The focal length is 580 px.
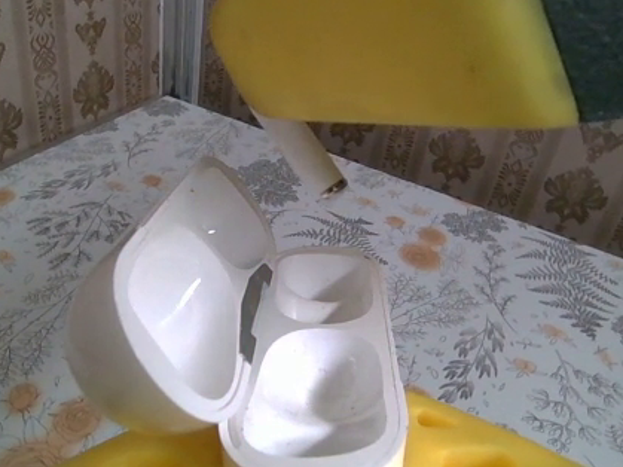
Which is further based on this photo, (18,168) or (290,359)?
(18,168)

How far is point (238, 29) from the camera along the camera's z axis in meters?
0.07

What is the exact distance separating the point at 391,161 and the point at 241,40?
688mm

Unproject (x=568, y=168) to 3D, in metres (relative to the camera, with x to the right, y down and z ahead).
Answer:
(0.287, -0.073, 0.647)

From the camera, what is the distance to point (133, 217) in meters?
0.53

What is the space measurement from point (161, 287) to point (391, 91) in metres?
0.03

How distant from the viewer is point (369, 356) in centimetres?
7.6

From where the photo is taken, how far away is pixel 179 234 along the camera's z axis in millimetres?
77

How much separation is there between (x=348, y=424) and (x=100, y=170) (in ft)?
1.89

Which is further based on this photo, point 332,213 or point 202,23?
point 202,23

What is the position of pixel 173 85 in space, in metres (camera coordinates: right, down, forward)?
(-0.196, -0.210, 0.808)

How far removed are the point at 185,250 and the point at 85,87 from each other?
677 mm

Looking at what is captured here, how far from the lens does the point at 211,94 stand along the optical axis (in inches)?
32.27

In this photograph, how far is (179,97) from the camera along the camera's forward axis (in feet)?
2.66

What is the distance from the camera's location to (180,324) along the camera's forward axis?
0.07 m

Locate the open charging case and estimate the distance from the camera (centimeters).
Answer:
(304, 374), 7.4 centimeters

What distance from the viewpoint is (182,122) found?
0.71m

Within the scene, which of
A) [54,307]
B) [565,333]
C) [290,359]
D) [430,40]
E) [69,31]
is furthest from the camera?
[69,31]
